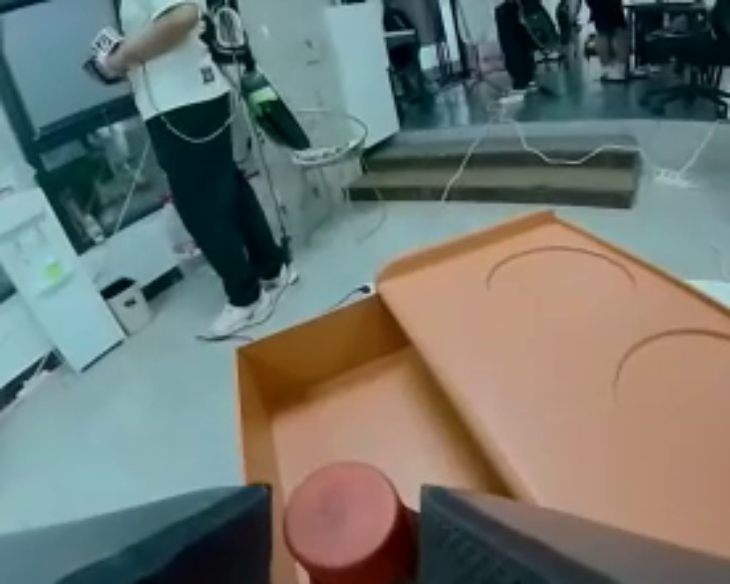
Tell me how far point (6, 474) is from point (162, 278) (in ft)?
4.594

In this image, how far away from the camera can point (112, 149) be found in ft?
7.023

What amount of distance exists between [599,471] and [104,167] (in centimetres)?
273.4

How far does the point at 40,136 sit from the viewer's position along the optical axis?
1.779 meters

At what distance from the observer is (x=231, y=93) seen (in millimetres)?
1408

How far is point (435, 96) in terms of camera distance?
4087mm

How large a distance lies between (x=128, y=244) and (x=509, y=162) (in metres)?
2.344

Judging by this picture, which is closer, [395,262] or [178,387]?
[395,262]

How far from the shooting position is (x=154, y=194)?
2.412 m

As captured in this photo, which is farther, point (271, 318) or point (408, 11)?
point (408, 11)

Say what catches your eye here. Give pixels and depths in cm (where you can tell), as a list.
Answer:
- red-capped bottle (353, 529)
- orange box (324, 389): 27.5 cm

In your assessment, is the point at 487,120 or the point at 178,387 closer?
the point at 178,387

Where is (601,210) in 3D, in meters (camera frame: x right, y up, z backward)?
(1.204, 0.415, -1.863)

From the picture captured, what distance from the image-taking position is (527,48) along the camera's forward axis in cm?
331.9

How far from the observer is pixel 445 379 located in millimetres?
182

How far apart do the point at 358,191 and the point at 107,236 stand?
1.678 meters

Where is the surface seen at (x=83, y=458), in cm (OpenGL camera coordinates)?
(-102.4, -61.4, -120.5)

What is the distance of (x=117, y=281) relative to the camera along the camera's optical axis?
1975mm
